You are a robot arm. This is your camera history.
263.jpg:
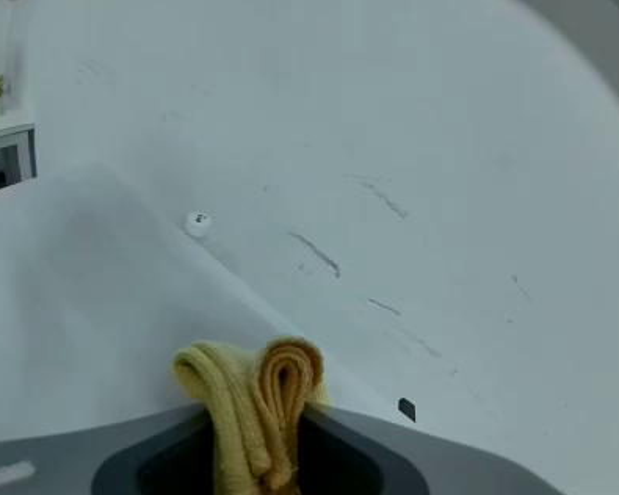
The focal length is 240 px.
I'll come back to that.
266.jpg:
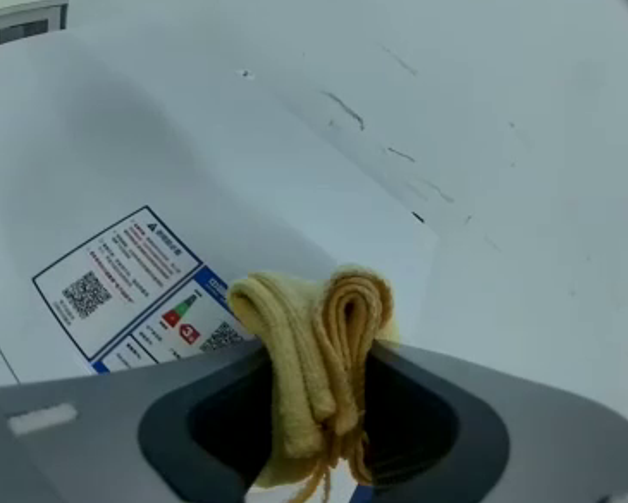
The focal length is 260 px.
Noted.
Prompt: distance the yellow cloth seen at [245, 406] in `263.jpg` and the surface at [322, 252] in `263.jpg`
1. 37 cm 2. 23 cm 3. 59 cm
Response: 2

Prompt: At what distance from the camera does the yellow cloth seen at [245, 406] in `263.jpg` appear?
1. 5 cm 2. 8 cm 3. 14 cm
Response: 2

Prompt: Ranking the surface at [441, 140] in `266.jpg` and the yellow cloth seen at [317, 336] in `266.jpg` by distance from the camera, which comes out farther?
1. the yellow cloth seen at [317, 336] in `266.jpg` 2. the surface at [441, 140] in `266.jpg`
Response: 2

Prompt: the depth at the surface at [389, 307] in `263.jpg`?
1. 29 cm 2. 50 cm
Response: 1

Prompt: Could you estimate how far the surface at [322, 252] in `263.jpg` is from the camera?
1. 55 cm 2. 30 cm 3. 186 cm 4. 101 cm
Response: 2

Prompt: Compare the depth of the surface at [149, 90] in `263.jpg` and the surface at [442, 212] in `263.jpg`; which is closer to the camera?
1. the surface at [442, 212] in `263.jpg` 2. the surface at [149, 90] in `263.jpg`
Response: 1

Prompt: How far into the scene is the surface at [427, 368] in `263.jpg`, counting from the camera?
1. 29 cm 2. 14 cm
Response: 1

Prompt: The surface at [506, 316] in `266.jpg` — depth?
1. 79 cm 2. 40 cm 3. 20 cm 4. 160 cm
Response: 2

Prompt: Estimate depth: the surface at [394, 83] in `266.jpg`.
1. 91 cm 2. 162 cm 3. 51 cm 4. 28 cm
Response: 4

